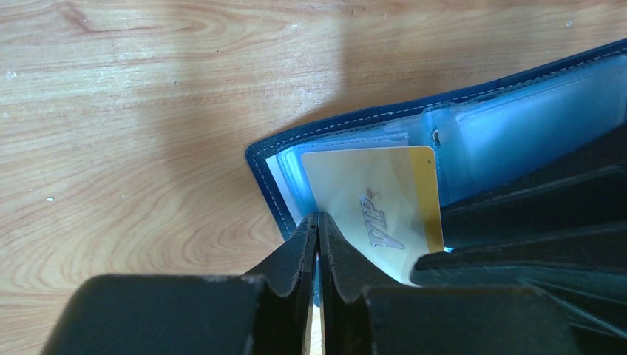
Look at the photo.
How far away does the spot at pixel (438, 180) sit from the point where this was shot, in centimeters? In camera coordinates, the spot at pixel (438, 180) has a depth of 12 cm.
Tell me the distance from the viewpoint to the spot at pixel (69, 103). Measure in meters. Looking through the camera, the spot at pixel (69, 103) is about 0.11 m away.
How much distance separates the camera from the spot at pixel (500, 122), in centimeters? The spot at pixel (500, 122) sits 11 cm from the camera.
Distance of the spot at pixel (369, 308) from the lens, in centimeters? Relative to the camera, the spot at pixel (369, 308) sits at a depth of 3 cm.
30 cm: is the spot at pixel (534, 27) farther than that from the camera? No
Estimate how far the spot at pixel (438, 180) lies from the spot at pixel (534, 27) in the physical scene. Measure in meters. The actual distance between the spot at pixel (534, 27) and the spot at pixel (438, 180) is close to 0.11 m.
